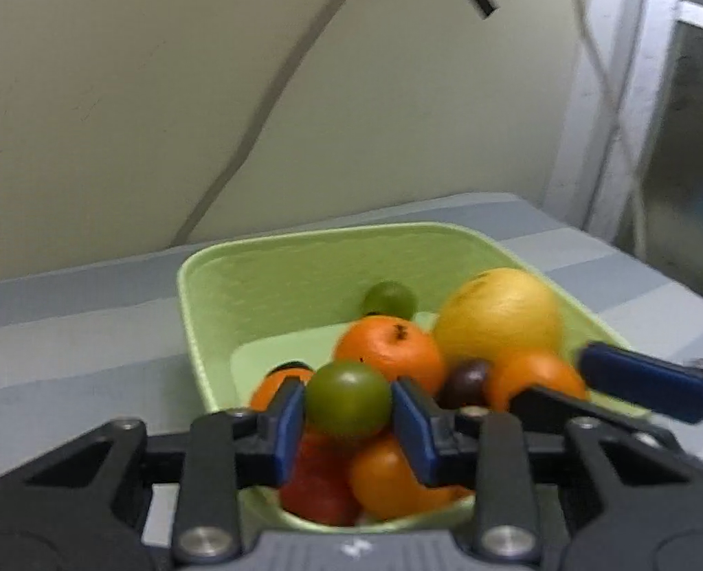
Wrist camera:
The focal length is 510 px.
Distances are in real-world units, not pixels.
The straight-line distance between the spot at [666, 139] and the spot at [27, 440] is 61.4 cm.
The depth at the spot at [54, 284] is 30.2 cm.
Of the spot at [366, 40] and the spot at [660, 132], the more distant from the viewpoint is the spot at [660, 132].
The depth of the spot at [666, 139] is 47.5 cm.
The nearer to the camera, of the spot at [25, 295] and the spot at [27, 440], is the spot at [27, 440].
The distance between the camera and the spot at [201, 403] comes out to 22.4 cm.
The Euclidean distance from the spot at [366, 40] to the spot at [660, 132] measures 35.4 cm.
